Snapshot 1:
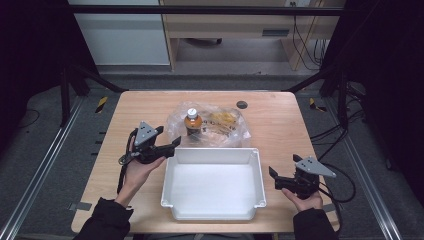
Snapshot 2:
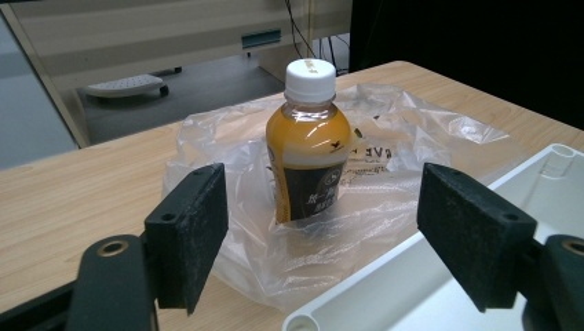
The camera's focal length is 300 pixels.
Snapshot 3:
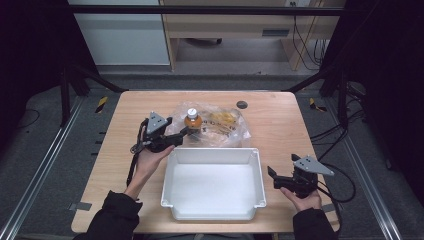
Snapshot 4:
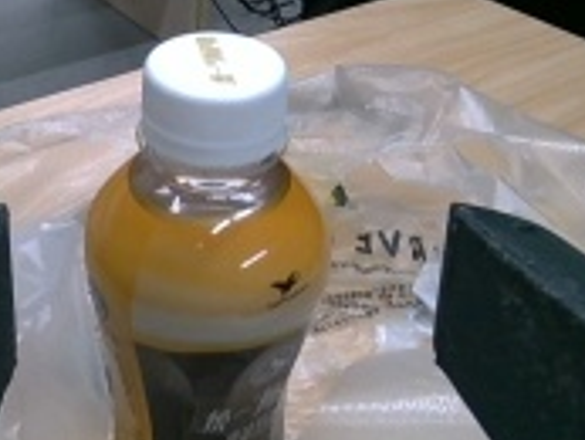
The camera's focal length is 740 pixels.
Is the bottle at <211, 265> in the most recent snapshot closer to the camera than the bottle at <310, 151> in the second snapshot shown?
Yep.
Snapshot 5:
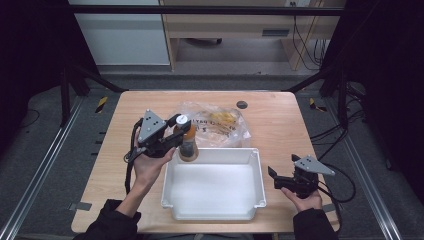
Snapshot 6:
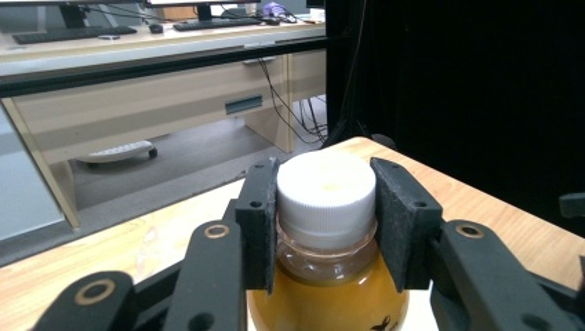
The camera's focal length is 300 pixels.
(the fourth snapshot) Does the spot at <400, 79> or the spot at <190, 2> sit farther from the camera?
spot at <190, 2>
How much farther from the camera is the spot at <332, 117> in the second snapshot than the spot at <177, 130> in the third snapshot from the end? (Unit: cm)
4.3
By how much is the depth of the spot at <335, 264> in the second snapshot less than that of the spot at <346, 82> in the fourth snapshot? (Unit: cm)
14.3
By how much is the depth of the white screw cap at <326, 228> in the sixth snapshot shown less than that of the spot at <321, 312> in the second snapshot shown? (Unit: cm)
8.3
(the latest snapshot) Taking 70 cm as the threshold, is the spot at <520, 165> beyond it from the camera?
Yep.
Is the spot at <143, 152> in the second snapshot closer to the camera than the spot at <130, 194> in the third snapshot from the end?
Nope.
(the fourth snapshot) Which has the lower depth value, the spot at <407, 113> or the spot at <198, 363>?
spot at <198, 363>
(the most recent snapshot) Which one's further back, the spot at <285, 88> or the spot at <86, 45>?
spot at <285, 88>
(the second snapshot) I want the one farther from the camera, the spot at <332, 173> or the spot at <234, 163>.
spot at <234, 163>
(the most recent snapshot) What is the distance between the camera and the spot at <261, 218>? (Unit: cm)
6.8
